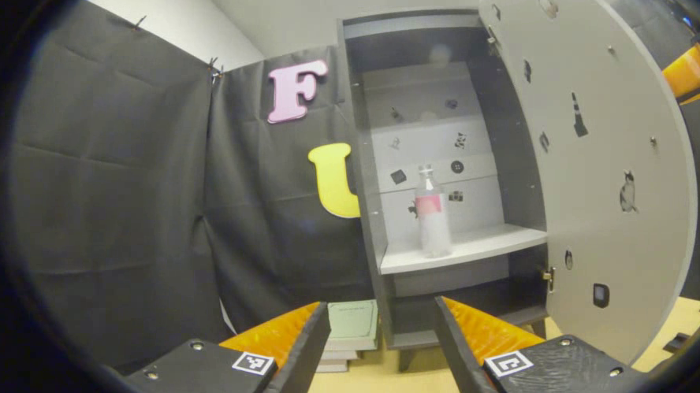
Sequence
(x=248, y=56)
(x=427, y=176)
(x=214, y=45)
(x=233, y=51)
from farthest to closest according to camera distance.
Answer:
(x=248, y=56)
(x=233, y=51)
(x=214, y=45)
(x=427, y=176)

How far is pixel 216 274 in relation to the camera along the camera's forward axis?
1015 millimetres

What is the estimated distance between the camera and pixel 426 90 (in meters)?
0.75

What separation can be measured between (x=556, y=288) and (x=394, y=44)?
0.80m

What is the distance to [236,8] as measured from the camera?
5.081 ft

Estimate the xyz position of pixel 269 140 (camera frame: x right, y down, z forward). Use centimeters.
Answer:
(-36.1, -27.2, 104.5)

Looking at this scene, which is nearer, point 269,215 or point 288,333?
point 288,333

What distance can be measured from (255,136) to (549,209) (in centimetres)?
111.1

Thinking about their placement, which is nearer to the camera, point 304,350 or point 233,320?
point 304,350

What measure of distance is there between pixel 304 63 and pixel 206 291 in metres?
1.31

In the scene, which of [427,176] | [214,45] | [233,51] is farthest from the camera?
[233,51]

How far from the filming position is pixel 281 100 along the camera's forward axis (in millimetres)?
1068

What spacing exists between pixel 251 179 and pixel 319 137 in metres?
0.36

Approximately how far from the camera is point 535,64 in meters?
0.30

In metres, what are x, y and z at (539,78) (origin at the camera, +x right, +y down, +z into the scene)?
(0.335, -0.238, 0.308)

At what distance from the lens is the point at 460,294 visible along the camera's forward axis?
0.65 metres

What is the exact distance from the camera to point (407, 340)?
47.9 cm

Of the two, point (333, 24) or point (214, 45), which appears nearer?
point (214, 45)

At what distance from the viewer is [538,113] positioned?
1.162 feet

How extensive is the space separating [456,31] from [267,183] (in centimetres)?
92.4

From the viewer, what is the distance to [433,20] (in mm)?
467

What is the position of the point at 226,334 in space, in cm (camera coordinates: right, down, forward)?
(-58.8, 72.4, 89.6)

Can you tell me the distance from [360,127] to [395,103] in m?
0.31
